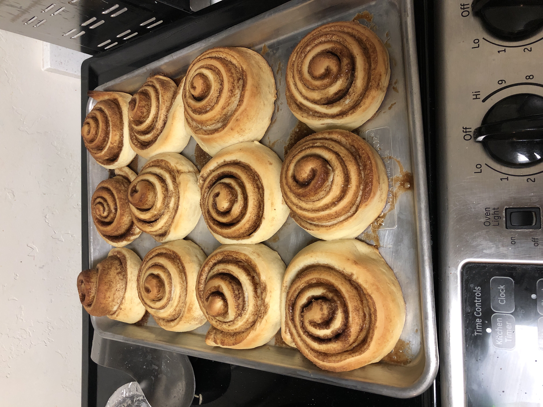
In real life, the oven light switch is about 2.3 cm long.
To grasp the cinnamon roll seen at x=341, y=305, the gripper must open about 9.9 cm.
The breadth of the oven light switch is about 1.3 cm.
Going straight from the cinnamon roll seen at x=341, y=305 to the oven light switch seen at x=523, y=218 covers 14.4 cm.
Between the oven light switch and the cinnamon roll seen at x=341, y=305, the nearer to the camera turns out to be the oven light switch.
